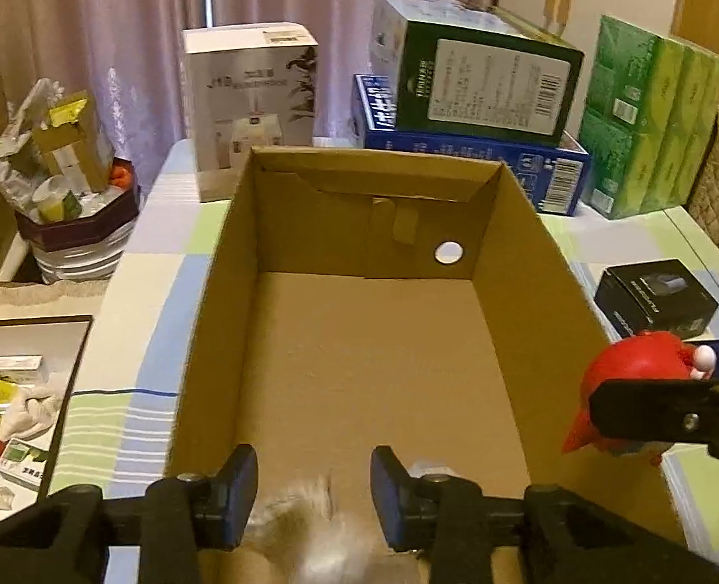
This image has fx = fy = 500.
(1) I'd like the distance from the camera to the point at x=76, y=296. A rough figure will do.
Solution: 77 centimeters
(2) Roughly how far is the point at x=76, y=296 from the point at x=118, y=16 in the actual scene? A rough figure will do.
Solution: 97 centimeters
(3) Estimate the distance between the camera and the point at x=95, y=376. A rough figure will do.
Solution: 35 centimeters
(4) Estimate how far from the lens the point at x=118, y=16 is. A rough figure will do.
Solution: 120 centimeters
(5) Could you work out the distance between the point at x=550, y=555 and the point at x=95, y=376? A rough figure will do.
Solution: 37 centimeters
(6) What's the front-to-back distance from the point at x=550, y=555 to the point at x=131, y=452, relative to the camera? A rough figure will do.
Solution: 24 centimeters
(7) Which is the more faraway one, the point at x=645, y=274 or the point at x=159, y=33?
Solution: the point at x=159, y=33
(8) Judging from the image, how far is the point at x=645, y=274 from the point at x=159, y=33? A rough figure will do.
Solution: 142 centimeters
